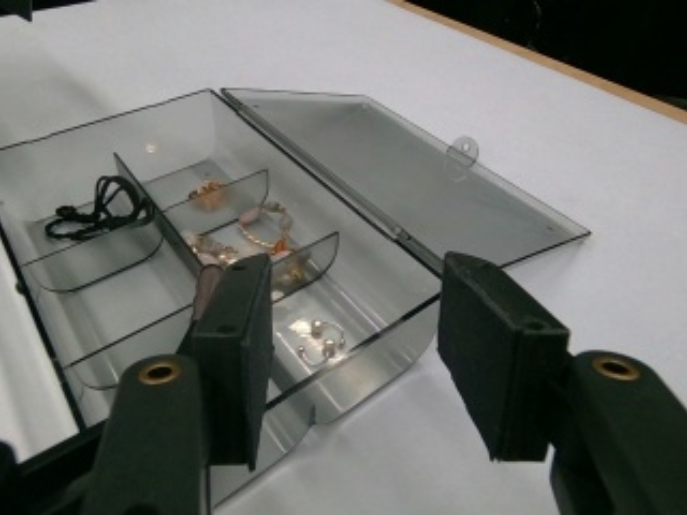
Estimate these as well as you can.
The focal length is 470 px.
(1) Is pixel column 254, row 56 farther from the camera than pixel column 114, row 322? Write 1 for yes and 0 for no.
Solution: 1
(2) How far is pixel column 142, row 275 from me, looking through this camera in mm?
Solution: approximately 216 millimeters
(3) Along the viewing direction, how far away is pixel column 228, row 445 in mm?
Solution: approximately 72 millimeters
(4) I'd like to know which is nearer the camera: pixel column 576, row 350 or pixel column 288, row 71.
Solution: pixel column 576, row 350
